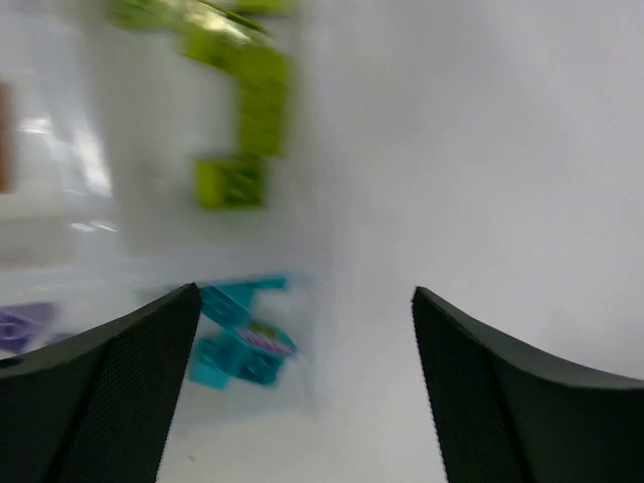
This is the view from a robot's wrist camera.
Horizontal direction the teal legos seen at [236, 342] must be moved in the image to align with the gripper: right.
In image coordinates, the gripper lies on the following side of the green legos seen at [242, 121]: right.
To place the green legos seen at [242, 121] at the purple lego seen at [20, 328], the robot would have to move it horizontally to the left in the image.
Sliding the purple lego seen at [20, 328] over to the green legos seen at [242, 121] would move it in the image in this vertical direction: up.
